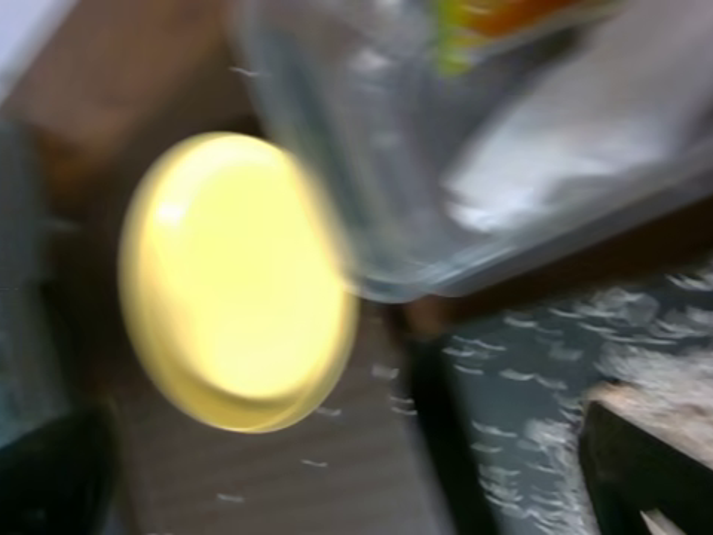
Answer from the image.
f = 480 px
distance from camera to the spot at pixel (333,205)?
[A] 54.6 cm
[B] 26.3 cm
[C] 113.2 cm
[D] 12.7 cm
B

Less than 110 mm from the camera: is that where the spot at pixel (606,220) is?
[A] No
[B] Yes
A

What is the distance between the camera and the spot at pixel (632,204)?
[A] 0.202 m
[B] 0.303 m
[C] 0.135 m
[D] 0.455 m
A

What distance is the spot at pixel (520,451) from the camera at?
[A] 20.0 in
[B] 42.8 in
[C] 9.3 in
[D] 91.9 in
C

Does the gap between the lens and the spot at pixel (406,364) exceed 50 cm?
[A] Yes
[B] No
B

